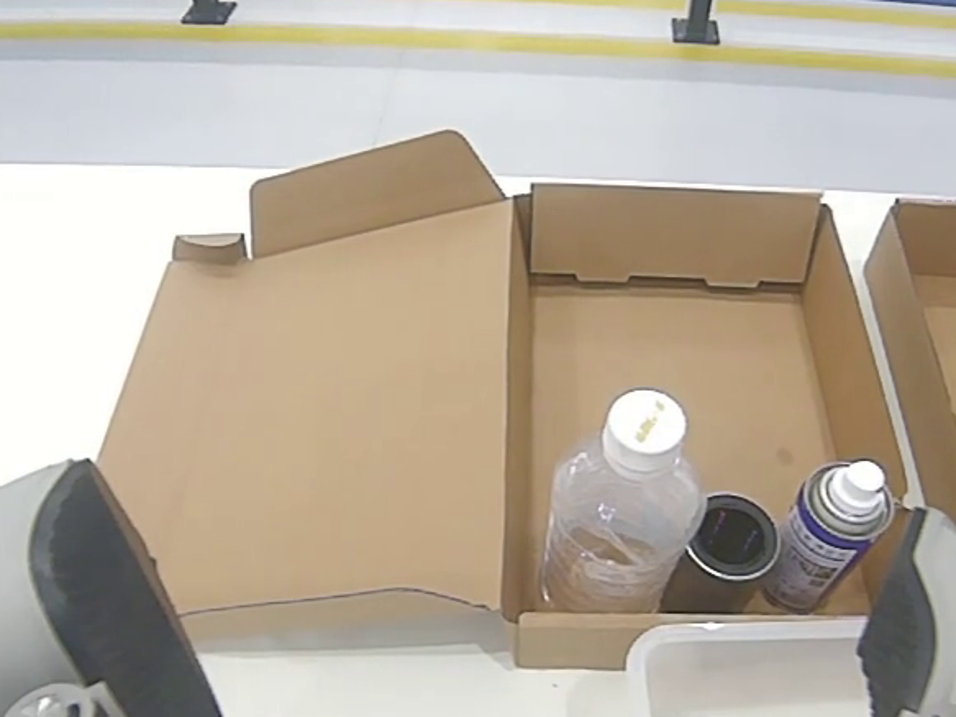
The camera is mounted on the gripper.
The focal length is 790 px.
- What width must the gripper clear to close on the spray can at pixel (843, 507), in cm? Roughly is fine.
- 4 centimetres.
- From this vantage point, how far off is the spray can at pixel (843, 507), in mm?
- 369 millimetres.
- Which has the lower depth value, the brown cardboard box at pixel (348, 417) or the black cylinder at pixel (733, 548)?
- The black cylinder.
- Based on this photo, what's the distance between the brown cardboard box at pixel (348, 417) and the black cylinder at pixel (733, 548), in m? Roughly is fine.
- 0.24 metres.
